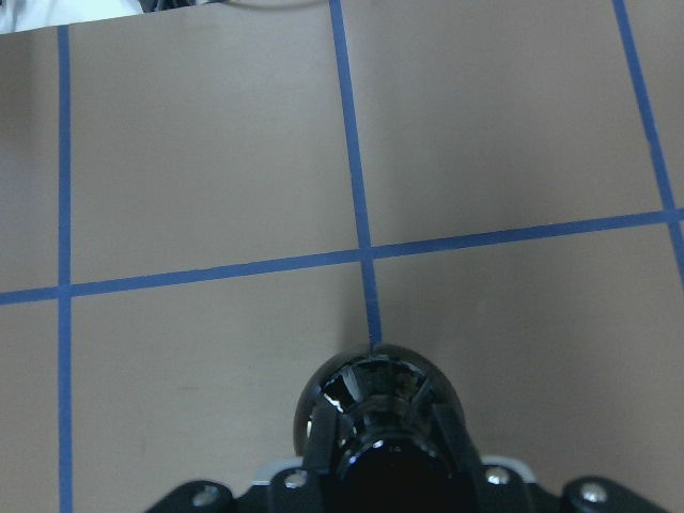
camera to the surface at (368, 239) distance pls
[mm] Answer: About 391 mm
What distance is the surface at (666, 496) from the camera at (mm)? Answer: About 350 mm
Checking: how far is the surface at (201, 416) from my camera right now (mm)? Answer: About 369 mm
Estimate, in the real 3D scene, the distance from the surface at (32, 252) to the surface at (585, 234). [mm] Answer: About 440 mm
